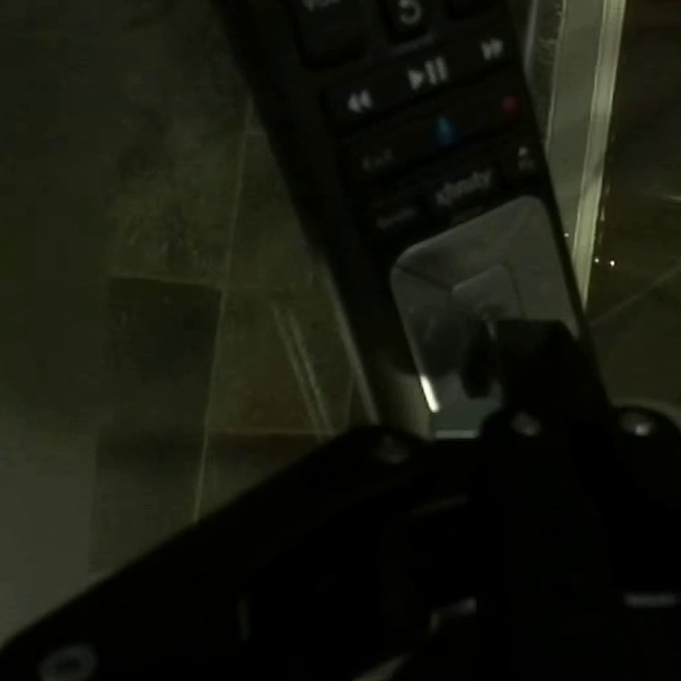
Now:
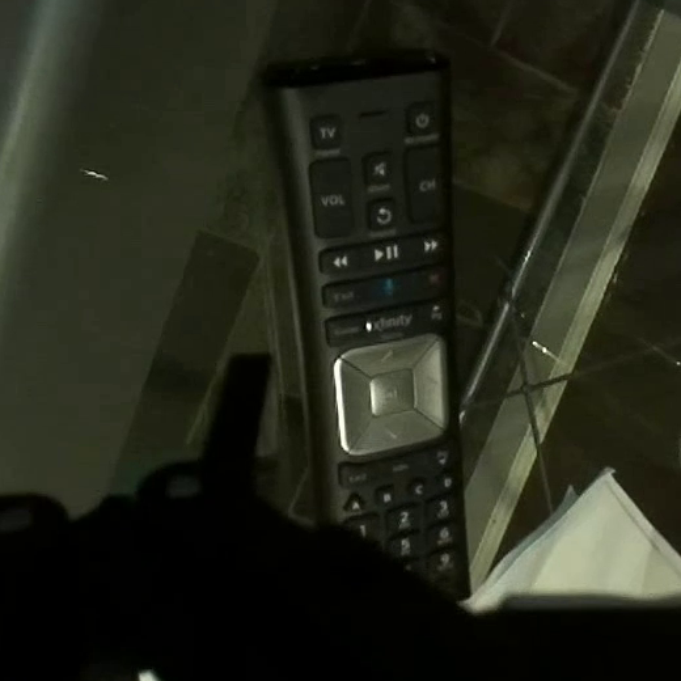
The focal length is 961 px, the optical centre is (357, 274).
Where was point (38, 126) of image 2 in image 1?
out of view
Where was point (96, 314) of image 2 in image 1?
out of view
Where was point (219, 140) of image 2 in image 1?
out of view
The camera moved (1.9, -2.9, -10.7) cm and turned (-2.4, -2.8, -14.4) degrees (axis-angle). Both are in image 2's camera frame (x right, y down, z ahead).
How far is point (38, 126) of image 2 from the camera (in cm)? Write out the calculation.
In image 1: out of view, so can't triangulate
Estimated depth: about 25.6 cm
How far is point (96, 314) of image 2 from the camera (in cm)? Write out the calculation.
In image 1: out of view, so can't triangulate
Estimated depth: about 27.7 cm
